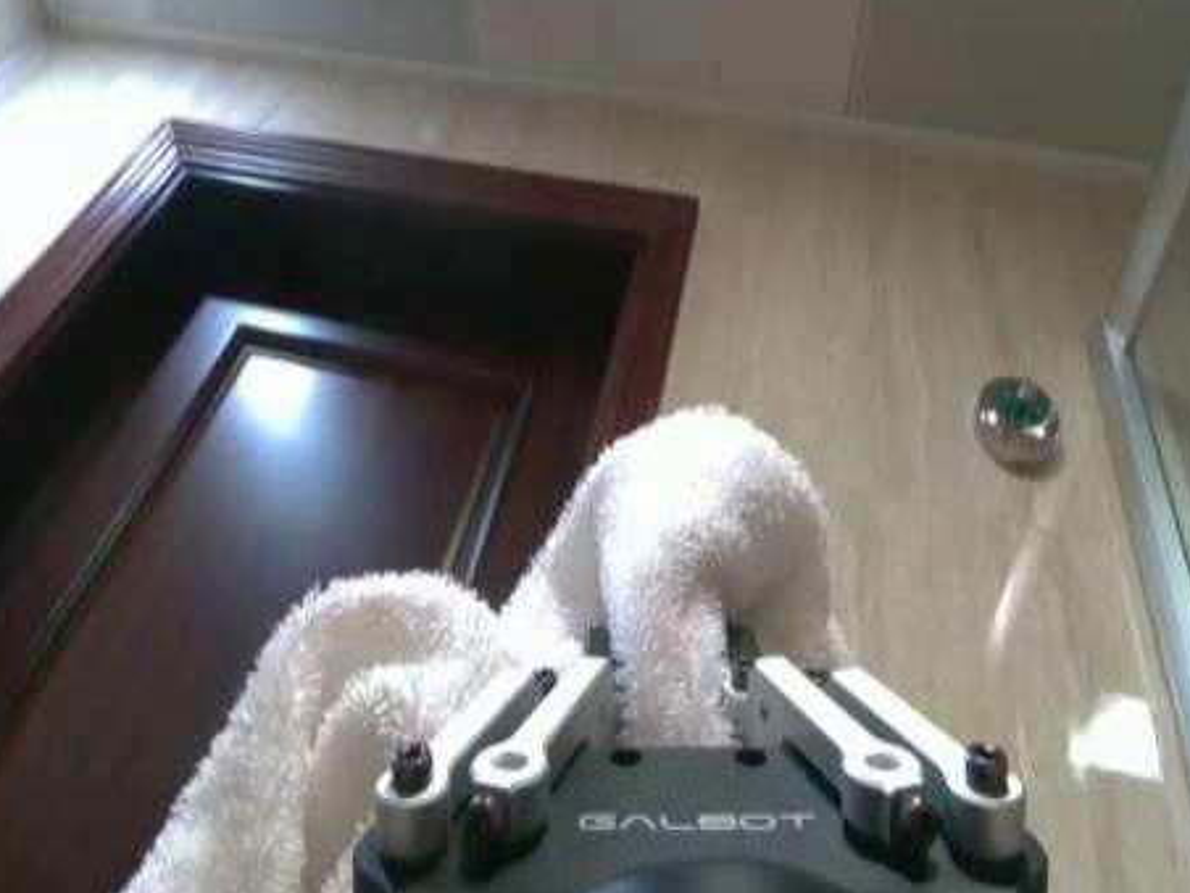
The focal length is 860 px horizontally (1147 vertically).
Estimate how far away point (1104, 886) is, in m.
0.68
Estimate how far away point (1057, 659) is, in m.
0.81
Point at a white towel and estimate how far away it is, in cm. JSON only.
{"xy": [688, 533], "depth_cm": 20.7}
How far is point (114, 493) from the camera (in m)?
1.04
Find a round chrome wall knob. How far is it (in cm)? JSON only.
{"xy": [1017, 420], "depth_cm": 96.9}
